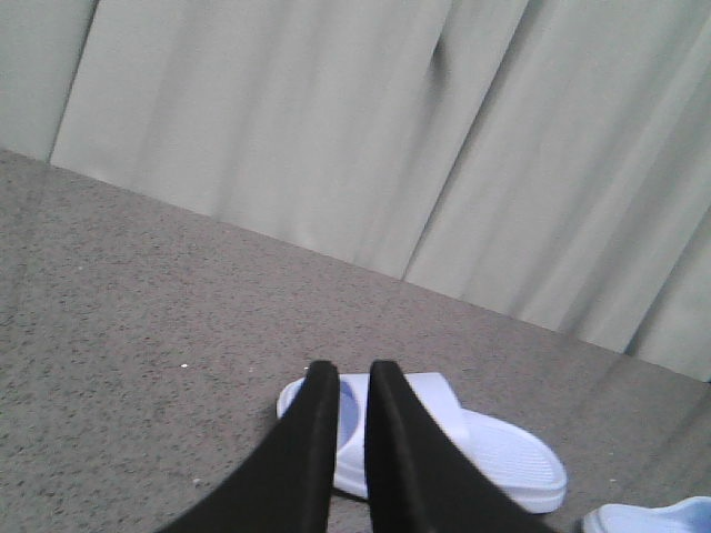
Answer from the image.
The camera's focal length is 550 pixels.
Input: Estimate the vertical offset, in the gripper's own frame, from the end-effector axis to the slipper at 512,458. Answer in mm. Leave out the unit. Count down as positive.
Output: +223
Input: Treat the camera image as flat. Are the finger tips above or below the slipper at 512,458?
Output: above
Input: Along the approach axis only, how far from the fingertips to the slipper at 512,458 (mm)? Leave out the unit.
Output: 232
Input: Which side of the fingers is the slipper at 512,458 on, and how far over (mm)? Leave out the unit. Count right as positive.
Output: +121
